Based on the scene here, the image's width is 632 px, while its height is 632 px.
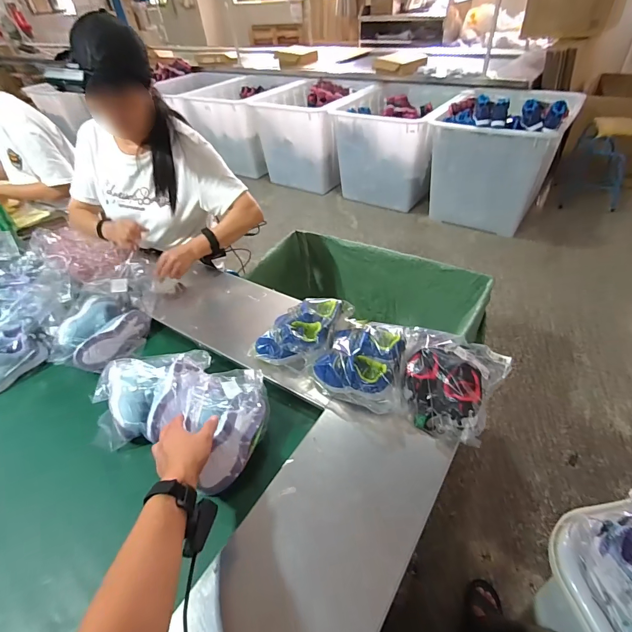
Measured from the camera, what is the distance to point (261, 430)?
2.212ft

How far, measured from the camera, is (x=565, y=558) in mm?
551

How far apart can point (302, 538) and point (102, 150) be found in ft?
3.715

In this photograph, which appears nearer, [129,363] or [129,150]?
[129,363]

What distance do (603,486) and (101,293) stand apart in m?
1.781

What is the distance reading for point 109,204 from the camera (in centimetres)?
111.7

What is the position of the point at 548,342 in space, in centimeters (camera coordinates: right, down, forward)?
(116.2, 13.5, 177.5)

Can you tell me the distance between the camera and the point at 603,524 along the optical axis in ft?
1.799

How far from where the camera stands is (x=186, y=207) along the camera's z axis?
3.631 feet

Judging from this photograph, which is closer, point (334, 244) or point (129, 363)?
point (129, 363)

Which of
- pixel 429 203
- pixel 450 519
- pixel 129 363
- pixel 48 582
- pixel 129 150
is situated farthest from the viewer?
pixel 429 203

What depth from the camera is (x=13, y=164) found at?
1.538 m

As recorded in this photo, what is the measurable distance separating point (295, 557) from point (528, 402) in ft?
4.480

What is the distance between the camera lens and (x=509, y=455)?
1.358 m

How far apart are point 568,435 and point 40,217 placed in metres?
2.408

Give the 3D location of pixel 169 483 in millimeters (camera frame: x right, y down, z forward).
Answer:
(-193, 224, 481)

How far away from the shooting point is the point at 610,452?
1363mm

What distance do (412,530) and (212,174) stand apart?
1013mm

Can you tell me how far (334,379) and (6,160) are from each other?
168.3 cm

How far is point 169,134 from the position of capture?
1050 mm

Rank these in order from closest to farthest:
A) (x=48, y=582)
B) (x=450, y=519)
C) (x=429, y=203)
(x=48, y=582) → (x=450, y=519) → (x=429, y=203)

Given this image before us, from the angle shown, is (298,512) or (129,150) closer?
(298,512)

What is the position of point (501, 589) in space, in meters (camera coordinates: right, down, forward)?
(0.561, 0.828, 1.051)
